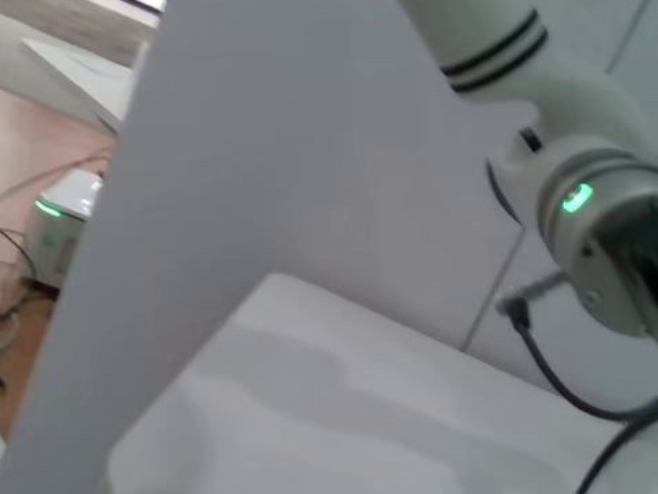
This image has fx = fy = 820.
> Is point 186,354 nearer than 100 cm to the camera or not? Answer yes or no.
yes
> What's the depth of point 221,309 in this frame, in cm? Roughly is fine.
75 cm
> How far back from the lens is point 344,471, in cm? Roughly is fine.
49 cm
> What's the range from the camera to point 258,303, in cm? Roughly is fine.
65 cm
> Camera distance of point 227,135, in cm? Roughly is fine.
71 cm
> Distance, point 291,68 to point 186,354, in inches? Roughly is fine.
11 in
